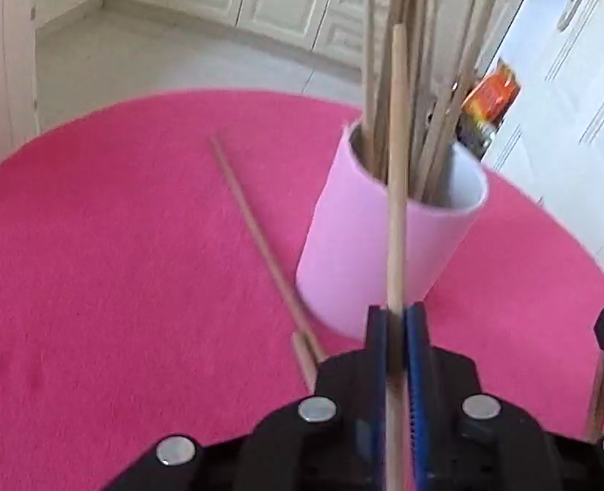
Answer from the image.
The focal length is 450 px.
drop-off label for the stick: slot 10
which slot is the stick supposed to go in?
slot 10
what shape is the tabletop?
round
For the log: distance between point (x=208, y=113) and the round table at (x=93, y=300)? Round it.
Roughly 20 cm
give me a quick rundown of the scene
A black gripper is holding a thin wooden stick upright over a bright pink surface. Behind it is a light pink cup full of similar sticks, with a couple more lying to its left. White cabinet doors and a pale tiled floor are in the background.
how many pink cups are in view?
just one
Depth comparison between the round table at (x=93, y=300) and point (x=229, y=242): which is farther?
Point (x=229, y=242)
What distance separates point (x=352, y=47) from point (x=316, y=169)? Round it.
Roughly 178 cm
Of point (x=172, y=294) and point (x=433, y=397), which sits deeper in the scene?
Point (x=172, y=294)
